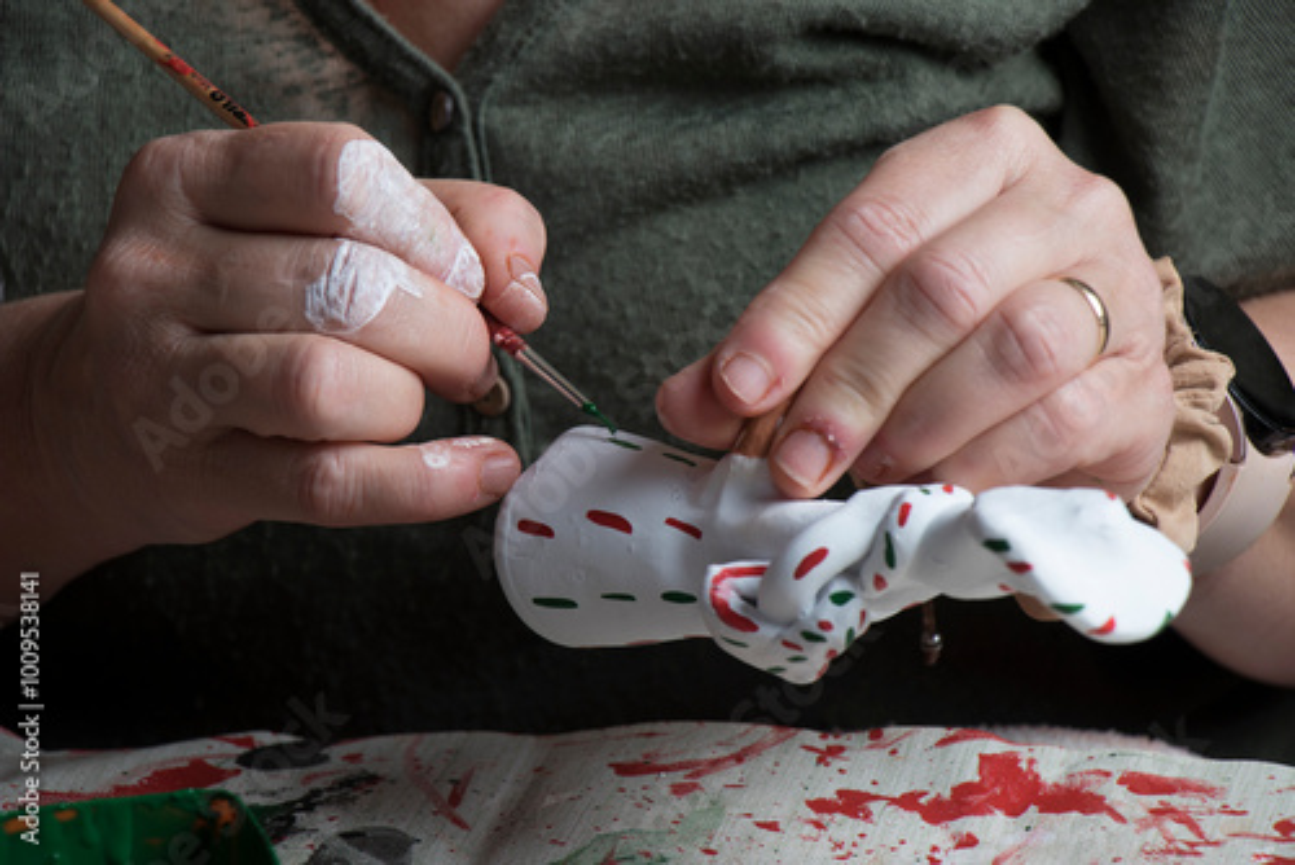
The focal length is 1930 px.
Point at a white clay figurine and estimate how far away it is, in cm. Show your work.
Pixel: (801, 552)
Endpoints: (495, 542), (1190, 573)
Apparent span = sqrt((1190 - 495)^2 + (573 - 542)^2) = 696 px
Physical span ≈ 16.4 cm
Depth = focal length * physical span / apparent span = 1930 * 16.4 / 696 = 45.5 cm
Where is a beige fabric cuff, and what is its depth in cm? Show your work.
Pixel: (1190, 423)
Endpoints: (1171, 262), (1182, 547)
Apparent span = sqrt((1182 - 1171)^2 + (547 - 262)^2) = 285 px
Physical span ≈ 8.1 cm
Depth = focal length * physical span / apparent span = 1930 * 8.1 / 285 = 54.9 cm
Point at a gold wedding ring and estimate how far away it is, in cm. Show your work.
Pixel: (1096, 312)
Endpoints: (1078, 280), (1109, 343)
Apparent span = sqrt((1109 - 1078)^2 + (343 - 280)^2) = 70 px
Physical span ≈ 1.8 cm
Depth = focal length * physical span / apparent span = 1930 * 1.8 / 70 = 49.6 cm
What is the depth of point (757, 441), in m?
0.490
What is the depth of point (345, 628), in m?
0.656
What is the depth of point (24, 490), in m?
0.570
